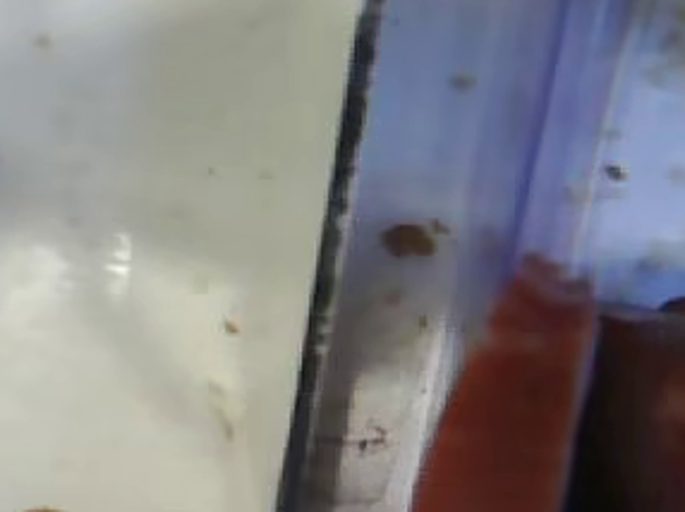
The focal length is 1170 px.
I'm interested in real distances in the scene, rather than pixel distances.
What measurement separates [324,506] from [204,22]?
0.07 metres

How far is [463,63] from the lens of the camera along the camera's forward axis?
5.85 inches

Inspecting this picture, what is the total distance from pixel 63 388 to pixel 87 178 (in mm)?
31

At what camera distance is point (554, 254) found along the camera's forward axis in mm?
156

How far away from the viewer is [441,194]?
0.506 feet

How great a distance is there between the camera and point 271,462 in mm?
154

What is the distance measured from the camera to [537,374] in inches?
4.02

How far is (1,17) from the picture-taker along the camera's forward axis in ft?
0.48

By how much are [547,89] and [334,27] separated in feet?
0.09

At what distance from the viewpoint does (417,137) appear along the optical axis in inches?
5.98

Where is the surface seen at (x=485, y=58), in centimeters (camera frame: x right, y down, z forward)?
(1.8, -2.5, 14.8)

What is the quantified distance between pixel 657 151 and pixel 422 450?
0.175 feet

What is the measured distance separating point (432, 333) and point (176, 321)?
1.38 inches

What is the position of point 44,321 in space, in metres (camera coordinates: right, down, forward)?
(-0.040, 0.009, 0.159)

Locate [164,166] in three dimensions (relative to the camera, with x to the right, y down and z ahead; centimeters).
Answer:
(-2.3, -1.2, 15.1)

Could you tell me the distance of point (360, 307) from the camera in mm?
160

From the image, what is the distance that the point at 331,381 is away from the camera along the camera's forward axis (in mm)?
164

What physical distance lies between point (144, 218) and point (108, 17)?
26mm
